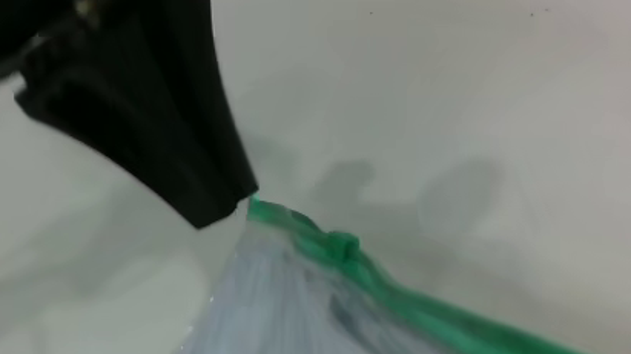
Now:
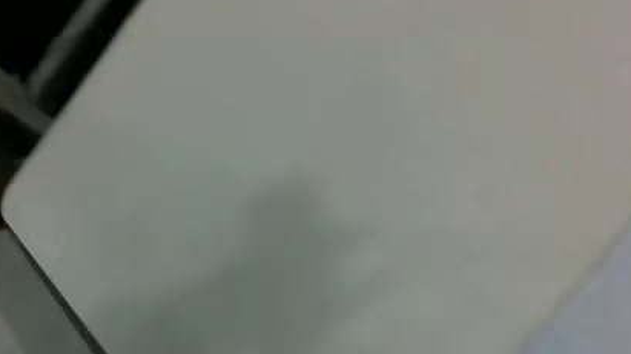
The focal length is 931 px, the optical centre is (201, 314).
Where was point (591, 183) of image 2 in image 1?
[178, 329]
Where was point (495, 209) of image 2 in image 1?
[70, 346]
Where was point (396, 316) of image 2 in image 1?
out of view
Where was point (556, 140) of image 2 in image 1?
[161, 273]
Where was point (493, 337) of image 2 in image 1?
out of view
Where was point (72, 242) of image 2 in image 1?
out of view
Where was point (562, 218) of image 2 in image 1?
out of view
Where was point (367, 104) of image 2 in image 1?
out of view
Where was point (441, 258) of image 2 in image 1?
out of view
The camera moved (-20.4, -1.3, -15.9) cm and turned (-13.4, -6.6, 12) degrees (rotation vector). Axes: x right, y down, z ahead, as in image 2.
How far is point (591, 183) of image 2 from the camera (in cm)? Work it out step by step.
In image 1: (178, 329)
Lens distortion: small
With the camera's turn undone = (178, 329) rotated by (13.4, 6.6, -12) degrees = (266, 102)
Disparity in x = 266 - 591 = -325 px
Pixels from centre = 266 - 201 = 65 px
Depth = (focal length * move right - pixels from centre * move ahead) / disparity = (931 * (-20.4) - 65 * (-15.9)) / (-325) = (-18992.4 - (-1033.5)) / (-325) = -17958.9 / (-325) = 55.3 cm
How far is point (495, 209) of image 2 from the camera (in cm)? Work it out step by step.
In image 1: (70, 346)
Lens distortion: small
With the camera's turn undone = (70, 346) rotated by (13.4, 6.6, -12) degrees = (163, 144)
Disparity in x = 163 - 495 = -332 px
Pixels from centre = 163 - 201 = -38 px
Depth = (focal length * move right - pixels from centre * move ahead) / disparity = (931 * (-20.4) - (-38) * (-15.9)) / (-332) = (-18992.4 - 604.2) / (-332) = -19596.6 / (-332) = 59.0 cm
